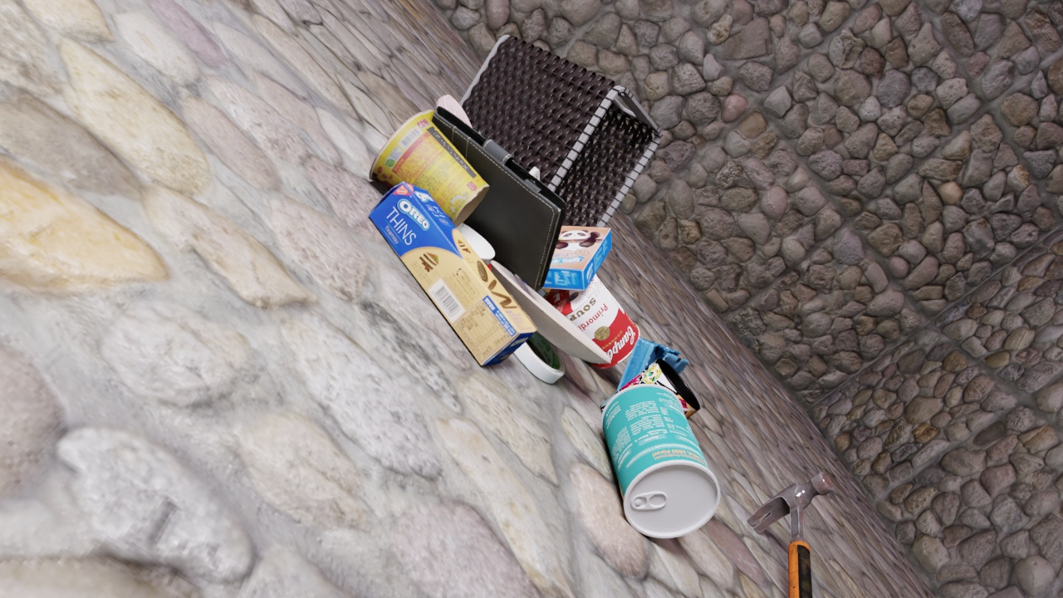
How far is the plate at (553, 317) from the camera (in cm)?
91.6
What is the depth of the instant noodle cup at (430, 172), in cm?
87.8
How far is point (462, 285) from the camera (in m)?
0.767
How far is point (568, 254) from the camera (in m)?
1.029
